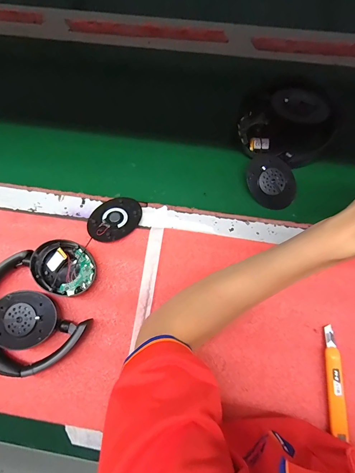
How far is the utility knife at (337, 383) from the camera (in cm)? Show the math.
Edge pixels: (328, 324), (340, 439)
True size across the view ≈ 14.3 cm
Size in pixels = √((340 - 328)² + (439 - 324)²) = 116 px
Focal length ≈ 270 px
Depth = focal length · true size / size in pixels = 270 · 14.3 / 116 = 33.3 cm
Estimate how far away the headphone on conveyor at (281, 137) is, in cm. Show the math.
Edge pixels: (281, 82), (281, 209)
True size across the view ≈ 20.5 cm
Size in pixels = 209 - 82 = 127 px
Depth = focal length · true size / size in pixels = 270 · 20.5 / 127 = 43.6 cm
